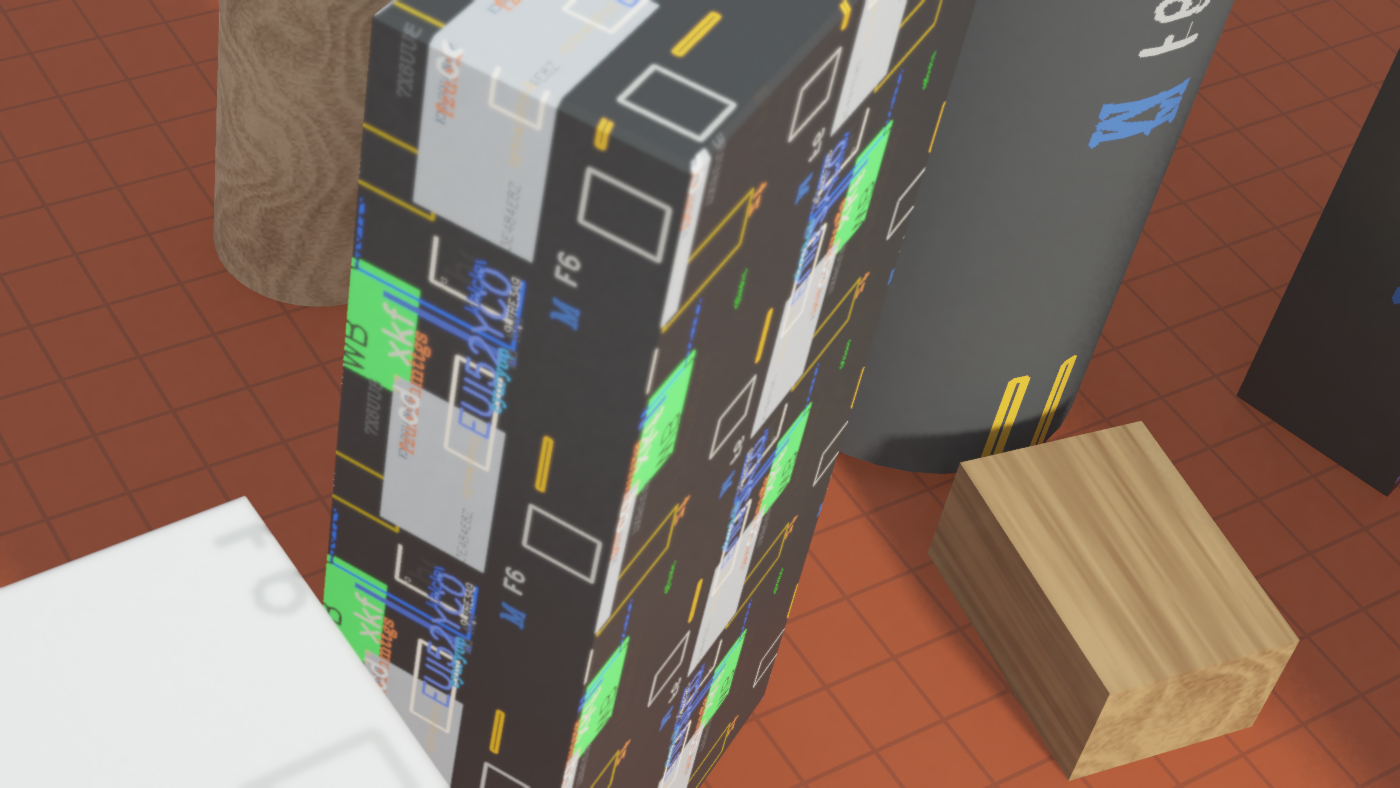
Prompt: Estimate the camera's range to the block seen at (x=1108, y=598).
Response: 41.2 cm

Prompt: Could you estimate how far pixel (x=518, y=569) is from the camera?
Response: 28.3 cm

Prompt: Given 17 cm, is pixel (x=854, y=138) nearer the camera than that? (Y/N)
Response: N

